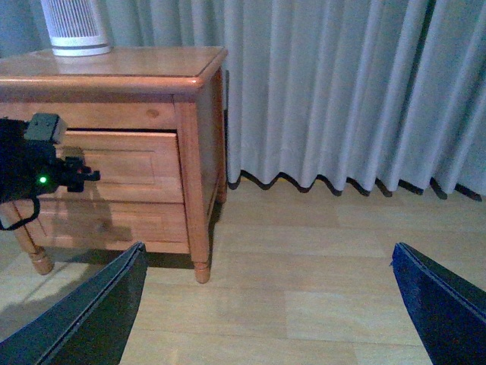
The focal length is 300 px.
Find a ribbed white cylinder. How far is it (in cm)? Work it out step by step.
Location: (74, 26)
Endpoints: (48, 33), (102, 20)
Size in pixels = √((102 − 48)² + (33 − 20)²) = 56 px
Physical size ≈ 11.7 cm
Depth = focal length × physical size ÷ size in pixels = 300 × 11.7 ÷ 56 = 62.7 cm
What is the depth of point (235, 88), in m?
0.95
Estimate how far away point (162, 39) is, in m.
0.88
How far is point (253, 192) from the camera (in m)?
1.15
